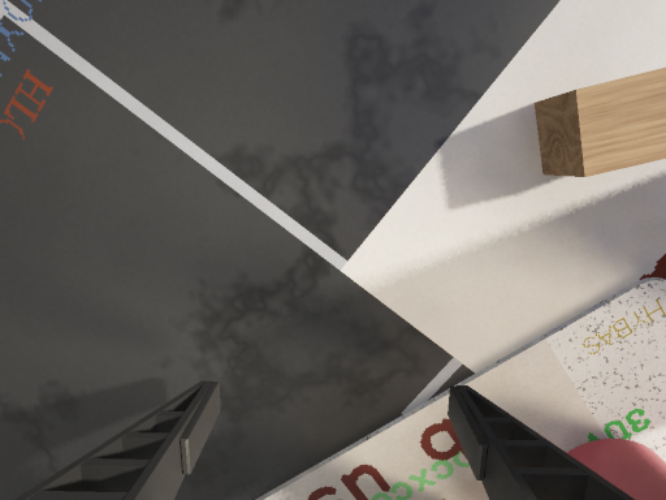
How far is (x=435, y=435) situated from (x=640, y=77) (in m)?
0.111

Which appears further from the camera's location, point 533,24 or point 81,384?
point 81,384

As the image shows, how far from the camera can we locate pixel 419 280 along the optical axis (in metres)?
0.117

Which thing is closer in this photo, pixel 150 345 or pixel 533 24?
pixel 533 24

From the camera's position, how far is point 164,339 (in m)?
0.124

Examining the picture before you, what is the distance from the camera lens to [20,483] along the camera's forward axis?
0.451 ft

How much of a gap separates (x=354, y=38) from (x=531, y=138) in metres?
0.055

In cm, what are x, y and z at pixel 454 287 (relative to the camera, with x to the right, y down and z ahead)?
(3.6, 1.1, 11.7)

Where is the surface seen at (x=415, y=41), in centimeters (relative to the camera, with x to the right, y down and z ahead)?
(2.2, -5.5, 10.3)

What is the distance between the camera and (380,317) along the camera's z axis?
120 mm

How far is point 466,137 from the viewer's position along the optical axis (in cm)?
10.8

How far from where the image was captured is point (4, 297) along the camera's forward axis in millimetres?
122

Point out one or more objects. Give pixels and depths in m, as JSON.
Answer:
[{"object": "block", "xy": [604, 126], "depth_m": 0.088}]

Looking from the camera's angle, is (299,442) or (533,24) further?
(299,442)

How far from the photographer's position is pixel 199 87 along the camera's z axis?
0.107 m

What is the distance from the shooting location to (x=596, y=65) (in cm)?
10.3

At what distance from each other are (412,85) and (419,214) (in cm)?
3.5
